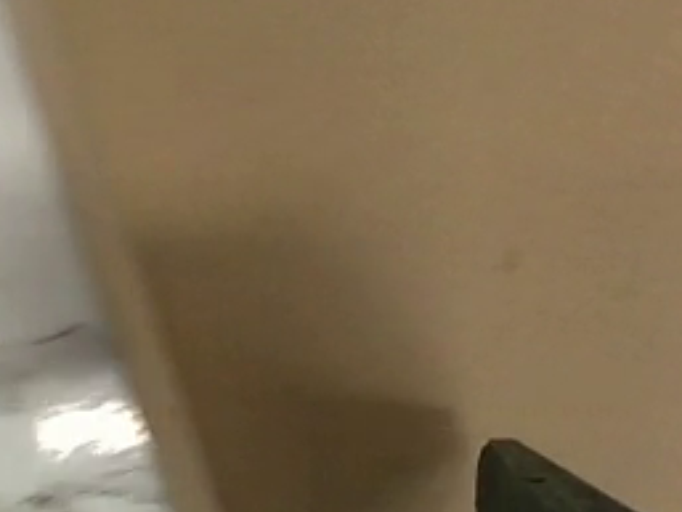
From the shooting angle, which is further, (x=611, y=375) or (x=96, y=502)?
(x=96, y=502)

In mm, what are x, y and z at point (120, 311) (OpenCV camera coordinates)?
(-38, 10, 179)

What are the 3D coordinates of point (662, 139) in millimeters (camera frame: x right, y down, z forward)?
(47, -17, 161)

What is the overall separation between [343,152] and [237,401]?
3.7cm

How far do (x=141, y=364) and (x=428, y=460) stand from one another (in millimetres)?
50

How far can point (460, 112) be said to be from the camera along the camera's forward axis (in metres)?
0.147

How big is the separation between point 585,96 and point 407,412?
0.052 m

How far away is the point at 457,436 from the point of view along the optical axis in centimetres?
15.7

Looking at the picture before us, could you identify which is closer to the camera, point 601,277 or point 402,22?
point 402,22

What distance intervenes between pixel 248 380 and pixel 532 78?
2.26 inches

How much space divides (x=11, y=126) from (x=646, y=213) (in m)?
0.103

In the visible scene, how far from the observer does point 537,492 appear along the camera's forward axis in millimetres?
122

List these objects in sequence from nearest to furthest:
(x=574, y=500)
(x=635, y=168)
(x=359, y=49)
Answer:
1. (x=574, y=500)
2. (x=359, y=49)
3. (x=635, y=168)

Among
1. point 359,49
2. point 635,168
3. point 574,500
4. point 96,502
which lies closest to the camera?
point 574,500

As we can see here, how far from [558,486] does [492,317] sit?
3.7 cm

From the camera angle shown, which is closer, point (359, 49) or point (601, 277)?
point (359, 49)

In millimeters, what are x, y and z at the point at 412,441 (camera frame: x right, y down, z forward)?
(10, 27, 154)

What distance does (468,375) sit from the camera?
0.510 feet

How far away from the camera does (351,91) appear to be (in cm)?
14.0

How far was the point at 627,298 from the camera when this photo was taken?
0.537 feet

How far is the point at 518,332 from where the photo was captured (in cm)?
15.8

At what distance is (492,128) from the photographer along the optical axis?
0.149 metres

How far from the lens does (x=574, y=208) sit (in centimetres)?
15.7
